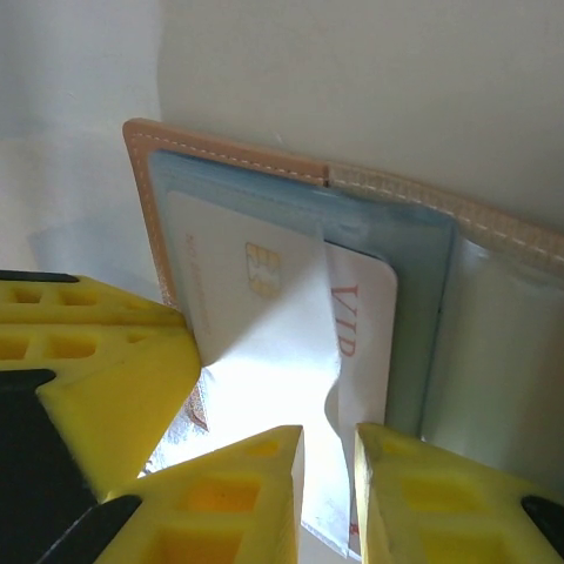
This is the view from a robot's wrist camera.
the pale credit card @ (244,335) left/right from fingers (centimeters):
left: 2.0
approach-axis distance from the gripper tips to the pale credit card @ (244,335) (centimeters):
2.2
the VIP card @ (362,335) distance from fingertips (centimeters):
2.6
